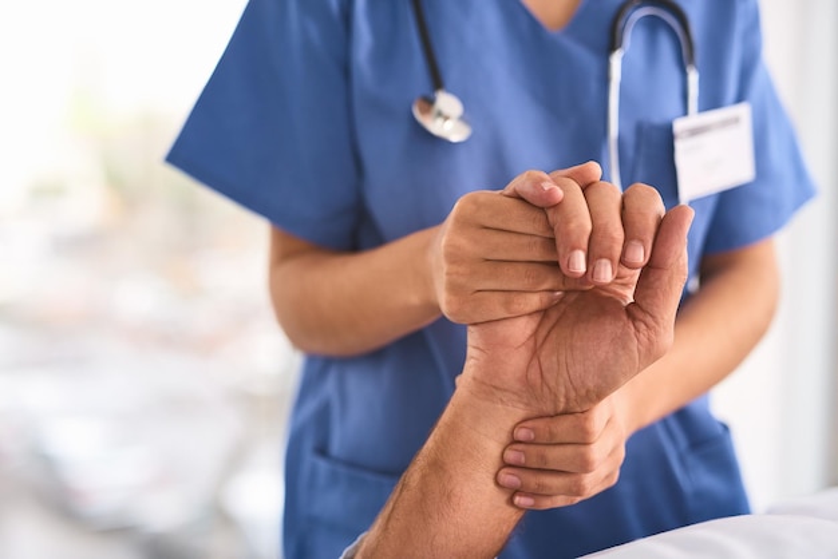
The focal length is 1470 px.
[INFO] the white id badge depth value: 1.3 m
